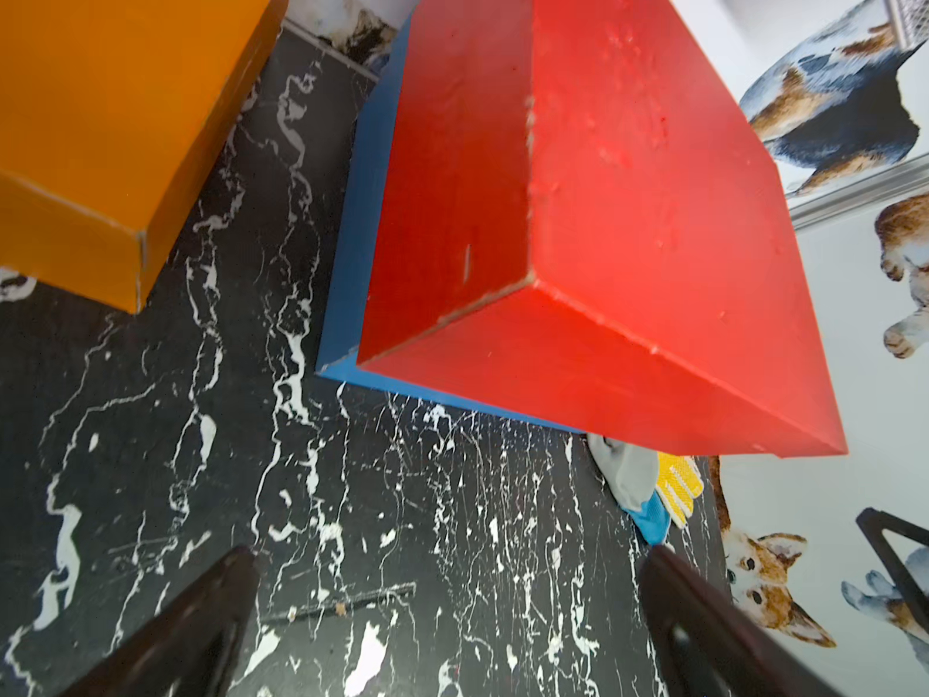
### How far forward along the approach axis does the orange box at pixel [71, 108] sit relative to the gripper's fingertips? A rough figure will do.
11 cm

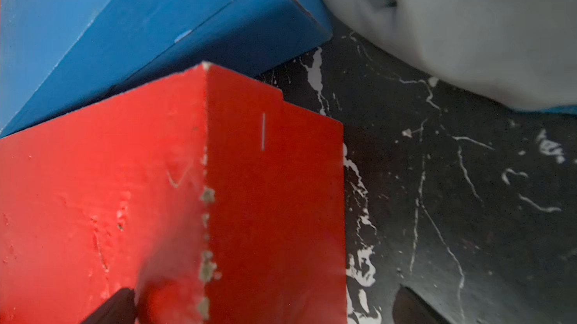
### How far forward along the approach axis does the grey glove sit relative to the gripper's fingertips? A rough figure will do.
6 cm

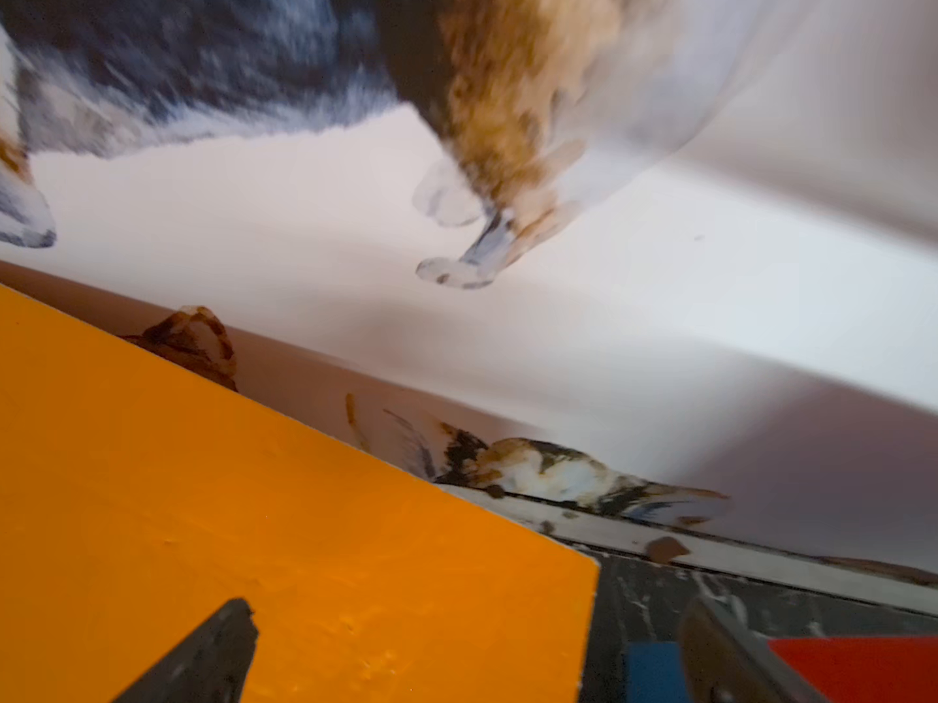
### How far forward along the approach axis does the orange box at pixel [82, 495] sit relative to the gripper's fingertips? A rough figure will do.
6 cm

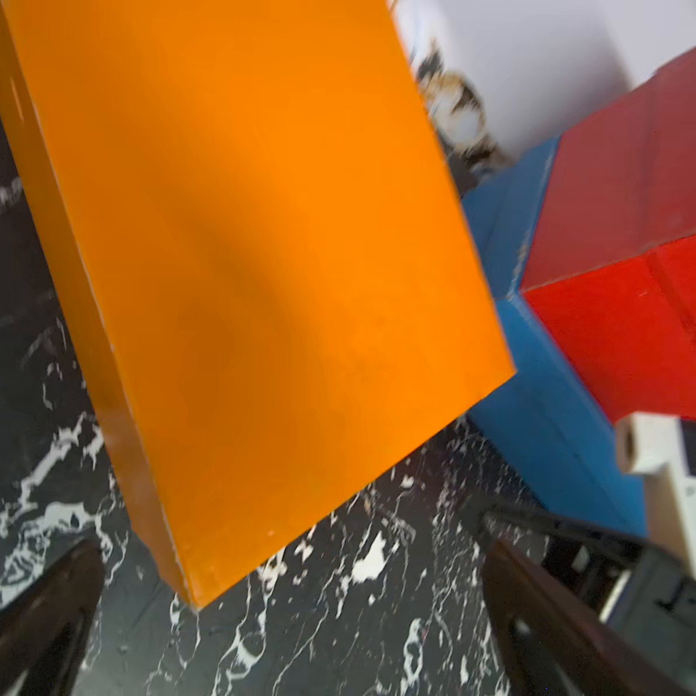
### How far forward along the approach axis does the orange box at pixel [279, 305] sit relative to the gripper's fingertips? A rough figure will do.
10 cm

